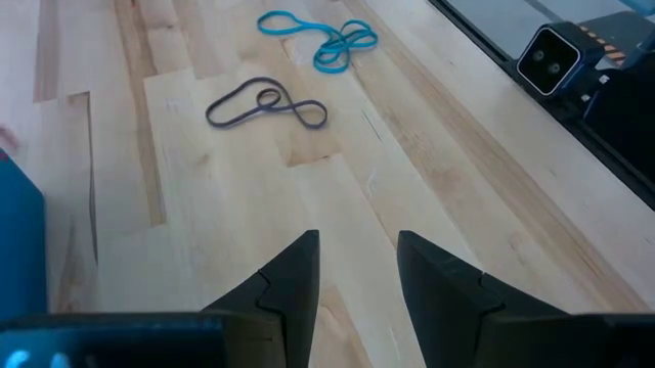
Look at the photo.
How far ahead of the fingertips, along the gripper's axis, is the teal bin located at (24, 289)?
[a] 24 mm
[b] 13 mm
[c] 45 mm
c
Horizontal alignment with the teal bin located at (24, 289) requires moving which way, left or right?
[a] right
[b] left
b
vertical offset, wrist-cam image, gripper line to the teal bin located at (24, 289)
[a] 53 mm up
[b] 53 mm down
b
